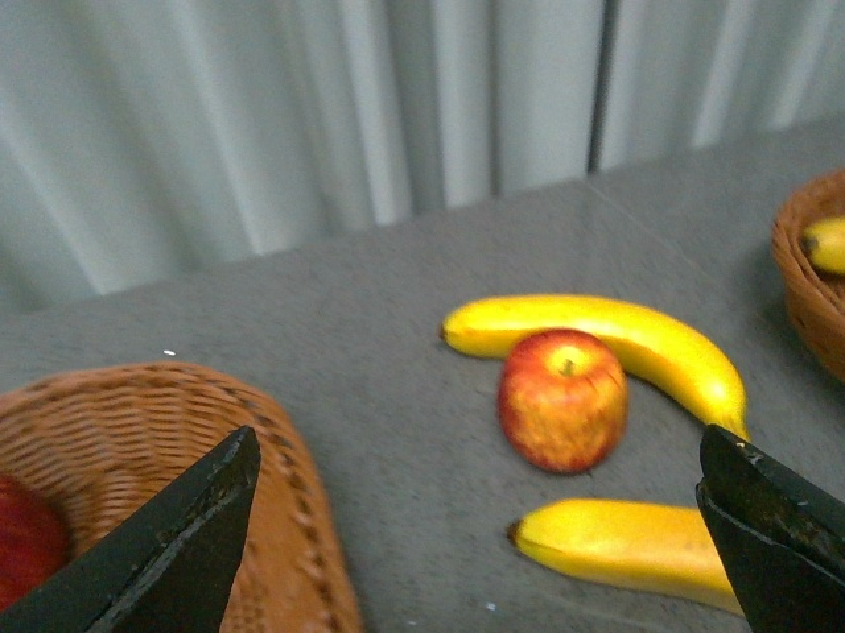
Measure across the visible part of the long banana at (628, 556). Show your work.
Real size ≈ 3.7 cm
Opposite edges: (621, 587), (640, 503)
Size in the image = √((640 - 621)² + (587 - 503)²) = 86 px
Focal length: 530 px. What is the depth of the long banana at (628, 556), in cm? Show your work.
Distance = focal length × real size / size in the image = 530 × 3.7 / 86 = 22.8 cm
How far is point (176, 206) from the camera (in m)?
0.478
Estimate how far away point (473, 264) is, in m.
0.460
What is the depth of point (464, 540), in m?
0.270
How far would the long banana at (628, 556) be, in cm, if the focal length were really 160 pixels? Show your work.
Distance = focal length × real size / size in the image = 160 × 3.7 / 86 = 6.9 cm
